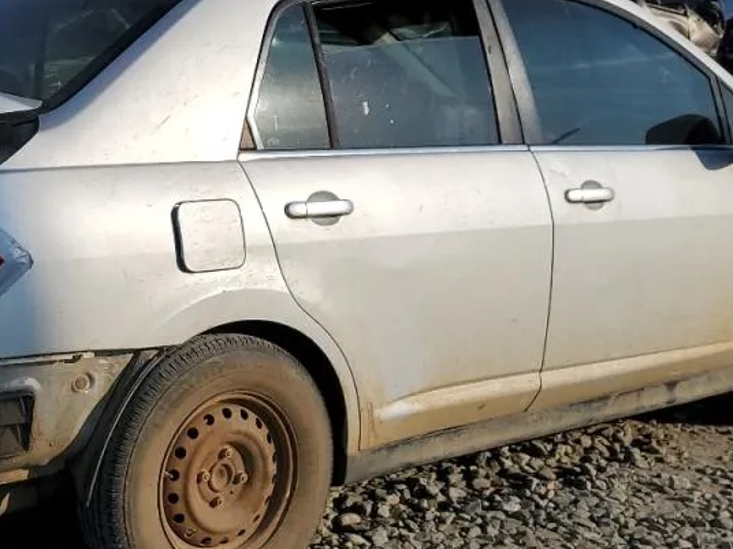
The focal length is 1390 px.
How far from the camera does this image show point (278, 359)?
12.0 feet

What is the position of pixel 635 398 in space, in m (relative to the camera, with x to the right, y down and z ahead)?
(0.89, 0.42, 4.87)

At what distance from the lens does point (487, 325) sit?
166 inches

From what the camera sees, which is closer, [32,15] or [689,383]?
[32,15]

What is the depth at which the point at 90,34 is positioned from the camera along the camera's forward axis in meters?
3.87

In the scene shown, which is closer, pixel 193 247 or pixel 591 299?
pixel 193 247

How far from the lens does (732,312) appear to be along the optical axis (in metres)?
5.09

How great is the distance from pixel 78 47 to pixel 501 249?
4.51 ft

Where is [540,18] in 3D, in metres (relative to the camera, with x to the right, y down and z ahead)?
(0.56, -0.83, 4.63)

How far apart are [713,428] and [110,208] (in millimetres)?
3171

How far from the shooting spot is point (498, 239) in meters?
4.19

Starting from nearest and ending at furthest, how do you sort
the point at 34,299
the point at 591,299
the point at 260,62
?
1. the point at 34,299
2. the point at 260,62
3. the point at 591,299

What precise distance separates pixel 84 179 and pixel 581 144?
1899 millimetres

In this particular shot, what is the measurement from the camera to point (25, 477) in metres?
3.30

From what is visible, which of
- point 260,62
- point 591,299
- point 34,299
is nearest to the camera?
point 34,299

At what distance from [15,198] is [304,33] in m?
1.12

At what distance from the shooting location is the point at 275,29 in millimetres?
3859

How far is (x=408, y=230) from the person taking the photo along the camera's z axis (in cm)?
395

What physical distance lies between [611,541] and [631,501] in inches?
14.8

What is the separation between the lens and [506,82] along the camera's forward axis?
4.44 meters

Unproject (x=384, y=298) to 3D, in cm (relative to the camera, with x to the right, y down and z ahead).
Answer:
(5, 7, 392)

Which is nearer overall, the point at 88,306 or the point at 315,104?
the point at 88,306

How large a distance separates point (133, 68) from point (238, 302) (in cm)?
67
